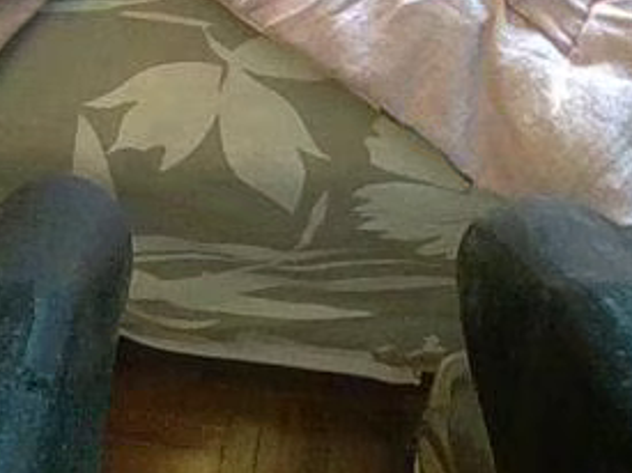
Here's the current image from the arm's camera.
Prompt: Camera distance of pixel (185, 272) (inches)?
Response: Around 15 in.

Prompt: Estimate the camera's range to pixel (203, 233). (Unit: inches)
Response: Maybe 13 in.

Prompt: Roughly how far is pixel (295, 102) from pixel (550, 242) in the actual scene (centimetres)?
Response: ~21 cm

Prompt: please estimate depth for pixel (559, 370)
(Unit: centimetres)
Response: It's about 8 cm away.

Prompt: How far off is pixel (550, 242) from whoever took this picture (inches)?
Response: I'd estimate 4 in.

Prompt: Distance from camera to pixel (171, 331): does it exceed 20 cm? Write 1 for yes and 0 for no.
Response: 1

